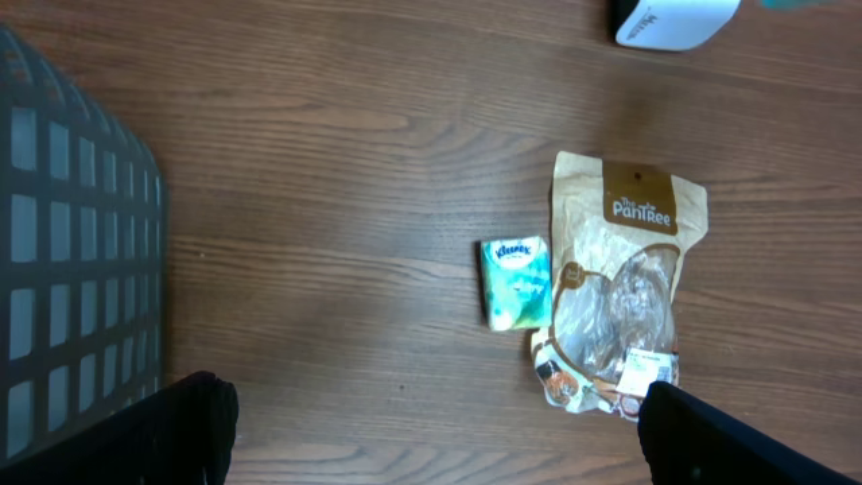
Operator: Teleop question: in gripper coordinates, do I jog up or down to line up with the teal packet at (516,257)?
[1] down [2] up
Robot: 1
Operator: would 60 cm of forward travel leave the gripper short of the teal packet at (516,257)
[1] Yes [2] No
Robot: 2
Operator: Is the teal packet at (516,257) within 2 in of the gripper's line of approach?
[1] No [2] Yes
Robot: 1
